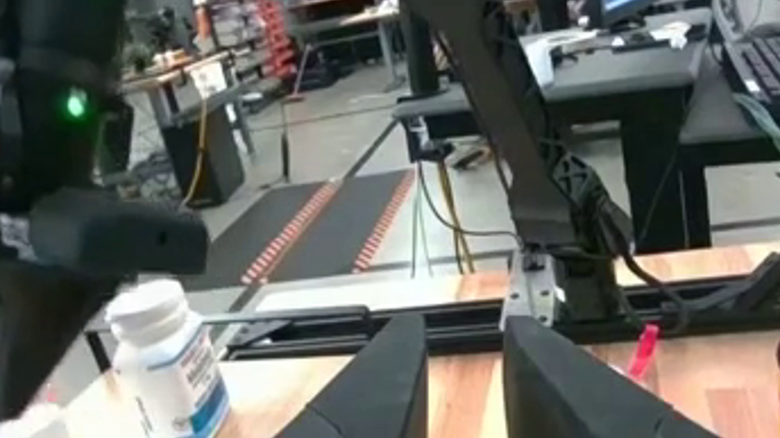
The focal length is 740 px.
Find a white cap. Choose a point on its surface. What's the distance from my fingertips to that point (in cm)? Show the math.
Where the fingertips would meet: pixel (466, 346), depth ≈ 11.0 cm
White cap: pixel (148, 312), depth ≈ 37.7 cm
Forward = object depth - fingertip depth = 37.7 - 11.0 = 26.7 cm
Right of the fingertips ≈ -13.9 cm
Down from the fingertips ≈ 3.0 cm
Distance = sqrt(forward^2 + right^2 + down^2) = sqrt(26.7^2 + (-13.9)^2 + 3.0^2) = 30.3 cm
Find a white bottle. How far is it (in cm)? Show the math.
Pixel: (168, 371)
Edge pixels: (123, 386), (211, 349)
Span in the image = sqrt((211 - 123)^2 + (386 - 349)^2) = 95 px
Actual span ≈ 4.8 cm
Depth = focal length * actual span / span in the image = 740 * 4.8 / 95 = 37.4 cm
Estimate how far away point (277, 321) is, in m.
0.82
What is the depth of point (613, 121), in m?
1.03
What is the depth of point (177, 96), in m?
4.62
